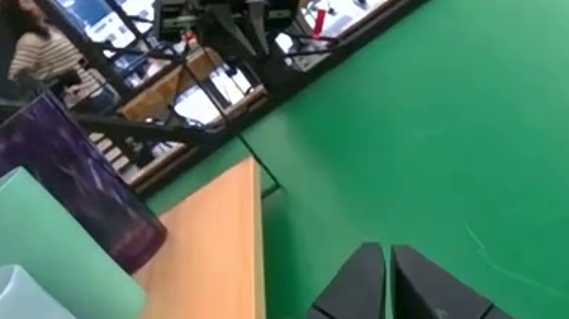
| camera distance difference point (494, 100) vs point (0, 279) (centimetres) | 8.2 |
| camera depth of point (459, 161) (centimetres) | 36.3 |
| depth reading for point (497, 131) (centimetres) | 36.2 |
| camera-to-point (547, 115) distance (centimetres) | 34.0 |
| point (404, 134) depth from viewpoint (centimetres) | 44.9 |
| point (404, 134) distance from point (494, 100) (centimetres) | 8.7 |
| depth reading for point (556, 152) (centimetres) | 30.4 |
